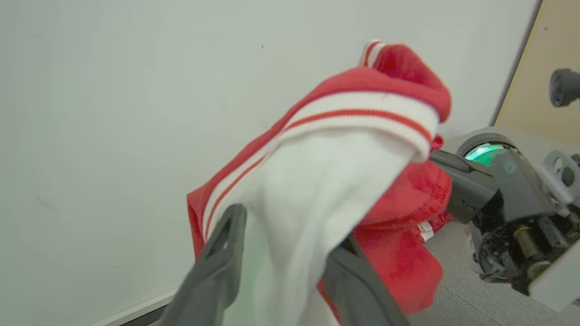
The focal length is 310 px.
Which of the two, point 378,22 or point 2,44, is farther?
point 378,22

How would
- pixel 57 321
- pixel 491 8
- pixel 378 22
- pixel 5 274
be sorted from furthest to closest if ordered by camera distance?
pixel 491 8 > pixel 378 22 > pixel 57 321 > pixel 5 274

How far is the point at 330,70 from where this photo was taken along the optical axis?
76.3 centimetres

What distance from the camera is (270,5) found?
0.60m

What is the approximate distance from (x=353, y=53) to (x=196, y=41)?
0.41 m

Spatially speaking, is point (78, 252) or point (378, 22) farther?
point (378, 22)

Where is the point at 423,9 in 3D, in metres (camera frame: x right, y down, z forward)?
(0.375, -0.434, 0.910)

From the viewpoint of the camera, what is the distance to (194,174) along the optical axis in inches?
24.30

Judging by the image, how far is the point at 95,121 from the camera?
46.8 cm

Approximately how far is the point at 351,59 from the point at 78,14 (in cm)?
58.7

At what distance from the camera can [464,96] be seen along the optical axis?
129.4cm

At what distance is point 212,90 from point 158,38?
12.8 centimetres

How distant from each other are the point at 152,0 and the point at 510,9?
4.351ft

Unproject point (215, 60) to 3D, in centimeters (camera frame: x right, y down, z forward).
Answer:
(-13.6, -18.7, 56.7)

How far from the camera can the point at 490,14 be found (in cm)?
118.0

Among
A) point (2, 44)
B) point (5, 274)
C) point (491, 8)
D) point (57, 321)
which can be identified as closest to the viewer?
point (2, 44)

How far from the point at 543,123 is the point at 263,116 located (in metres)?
1.27

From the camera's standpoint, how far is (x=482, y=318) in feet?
1.36

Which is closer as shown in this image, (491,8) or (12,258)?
(12,258)

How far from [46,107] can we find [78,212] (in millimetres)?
180

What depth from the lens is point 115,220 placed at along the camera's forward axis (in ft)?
1.76

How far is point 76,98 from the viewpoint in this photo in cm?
44.1

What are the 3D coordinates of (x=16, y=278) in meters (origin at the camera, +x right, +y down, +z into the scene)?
(-0.453, 0.190, 0.454)
